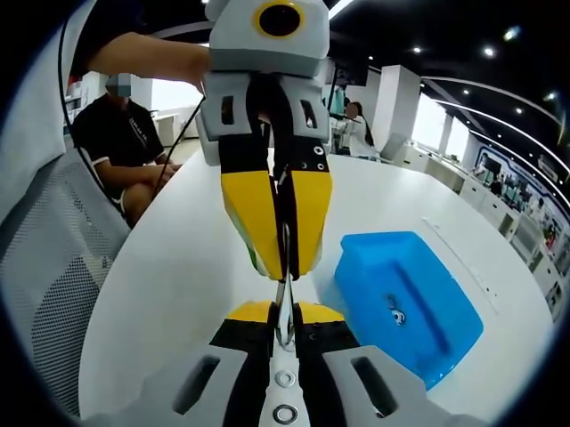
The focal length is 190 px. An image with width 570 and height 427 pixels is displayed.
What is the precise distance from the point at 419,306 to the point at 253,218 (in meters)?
0.224

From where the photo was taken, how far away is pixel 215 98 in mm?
86

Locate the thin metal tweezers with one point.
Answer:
[286,313]

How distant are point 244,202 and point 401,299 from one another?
0.212 metres

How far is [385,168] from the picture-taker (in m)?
0.687

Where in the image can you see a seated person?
[126,133]

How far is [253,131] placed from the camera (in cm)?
8.6

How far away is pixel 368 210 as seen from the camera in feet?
1.157

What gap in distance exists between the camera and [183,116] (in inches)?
132.79

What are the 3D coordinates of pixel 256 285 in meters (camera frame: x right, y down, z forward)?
(-0.031, 0.070, 0.184)

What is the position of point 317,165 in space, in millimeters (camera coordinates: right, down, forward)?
(16, -26, 89)

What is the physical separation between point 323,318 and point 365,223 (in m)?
0.258

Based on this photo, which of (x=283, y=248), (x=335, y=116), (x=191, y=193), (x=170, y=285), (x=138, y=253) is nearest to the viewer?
(x=283, y=248)

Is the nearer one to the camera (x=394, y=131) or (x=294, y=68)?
(x=294, y=68)

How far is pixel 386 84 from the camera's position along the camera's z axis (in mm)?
2987

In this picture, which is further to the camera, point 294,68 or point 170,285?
point 170,285

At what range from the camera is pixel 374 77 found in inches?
126.49

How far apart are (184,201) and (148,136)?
67.8 centimetres

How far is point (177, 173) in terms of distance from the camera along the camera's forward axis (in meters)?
0.391
